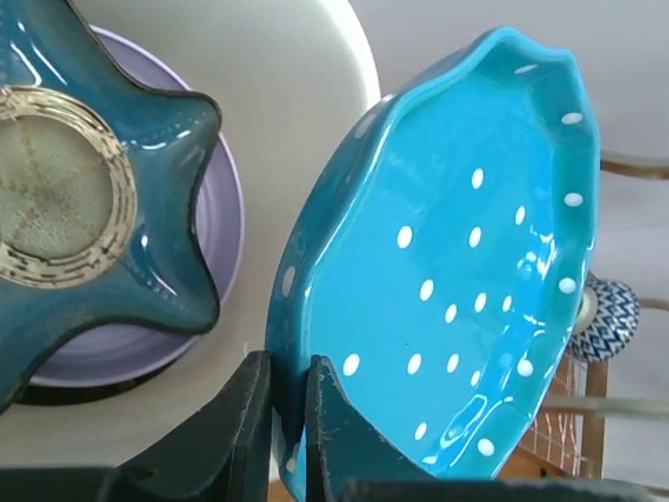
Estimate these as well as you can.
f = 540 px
1. farther from camera: the star-shaped plate at [37, 236] or the blue dotted plate at [450, 257]?
the star-shaped plate
2. farther from camera: the spot at [8, 26] or the spot at [105, 87]?
the spot at [105, 87]
3. farther from camera: the spot at [501, 106] or the spot at [93, 134]?
the spot at [93, 134]
